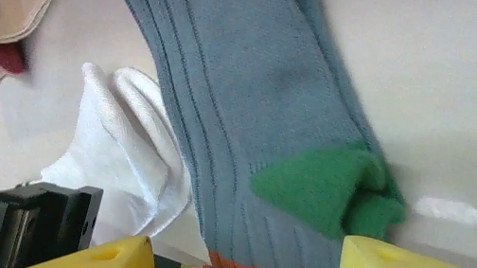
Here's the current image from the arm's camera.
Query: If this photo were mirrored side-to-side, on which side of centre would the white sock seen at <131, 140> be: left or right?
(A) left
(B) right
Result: B
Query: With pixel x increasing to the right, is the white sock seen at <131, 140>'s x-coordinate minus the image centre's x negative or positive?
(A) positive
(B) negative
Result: B
